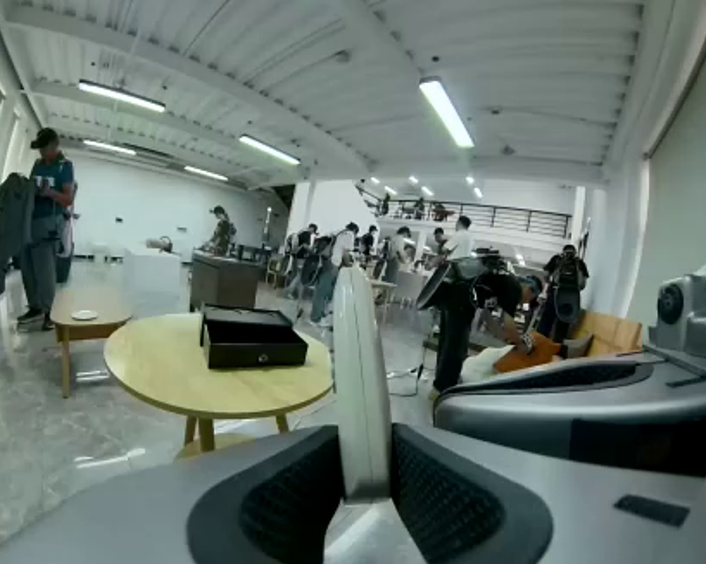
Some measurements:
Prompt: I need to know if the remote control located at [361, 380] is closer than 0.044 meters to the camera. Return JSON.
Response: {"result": false}

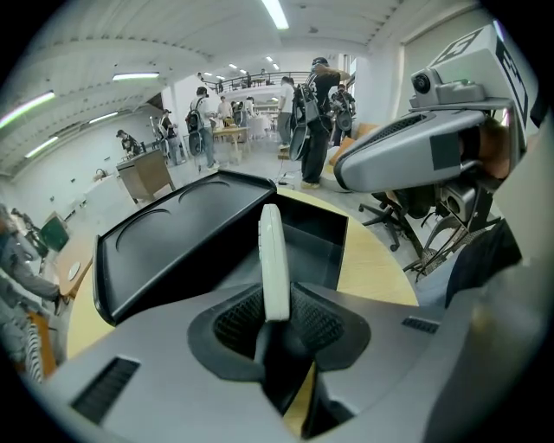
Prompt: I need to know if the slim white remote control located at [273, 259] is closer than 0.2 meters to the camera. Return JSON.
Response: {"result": true}

